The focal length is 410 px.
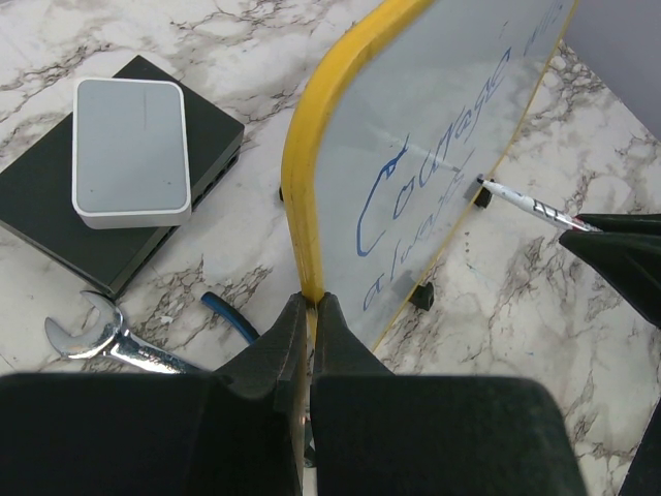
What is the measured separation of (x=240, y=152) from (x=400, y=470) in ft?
1.204

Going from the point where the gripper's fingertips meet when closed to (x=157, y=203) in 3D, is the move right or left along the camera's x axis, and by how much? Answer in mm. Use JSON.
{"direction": "left", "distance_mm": 107}

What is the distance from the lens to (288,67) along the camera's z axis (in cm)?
41.5

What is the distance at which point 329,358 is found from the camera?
0.288 feet

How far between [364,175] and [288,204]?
0.100 feet

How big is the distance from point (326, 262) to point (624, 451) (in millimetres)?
436

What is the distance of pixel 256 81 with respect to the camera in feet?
1.306

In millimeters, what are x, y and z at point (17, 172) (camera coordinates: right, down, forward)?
(-208, -53, 263)

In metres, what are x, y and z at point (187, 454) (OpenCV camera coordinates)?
(-0.013, 0.017, 0.035)

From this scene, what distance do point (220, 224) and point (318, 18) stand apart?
27.2cm

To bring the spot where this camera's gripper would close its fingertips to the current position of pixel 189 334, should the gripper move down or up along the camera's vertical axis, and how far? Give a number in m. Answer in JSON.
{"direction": "down", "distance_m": 0.044}

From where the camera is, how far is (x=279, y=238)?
35.5 centimetres

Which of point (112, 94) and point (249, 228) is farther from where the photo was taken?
point (249, 228)

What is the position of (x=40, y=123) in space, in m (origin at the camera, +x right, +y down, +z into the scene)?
(-0.237, -0.105, 0.324)

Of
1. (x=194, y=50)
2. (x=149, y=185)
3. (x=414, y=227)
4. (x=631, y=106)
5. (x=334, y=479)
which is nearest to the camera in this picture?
(x=334, y=479)

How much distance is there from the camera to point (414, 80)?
11.5 centimetres

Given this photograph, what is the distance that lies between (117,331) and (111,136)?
0.137m

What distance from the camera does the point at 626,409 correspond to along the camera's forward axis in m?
0.411

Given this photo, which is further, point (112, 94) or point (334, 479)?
point (112, 94)

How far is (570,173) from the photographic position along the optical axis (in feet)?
1.626

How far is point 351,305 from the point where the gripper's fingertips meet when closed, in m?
0.045

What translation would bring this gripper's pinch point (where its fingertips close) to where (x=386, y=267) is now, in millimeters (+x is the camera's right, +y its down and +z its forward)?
(34, -11, 64)

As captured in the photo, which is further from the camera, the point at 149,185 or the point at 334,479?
the point at 149,185

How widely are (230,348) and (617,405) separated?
0.390 metres

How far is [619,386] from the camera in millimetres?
418

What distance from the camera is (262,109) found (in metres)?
0.390

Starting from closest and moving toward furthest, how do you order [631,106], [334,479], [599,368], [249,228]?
[334,479] → [249,228] → [599,368] → [631,106]
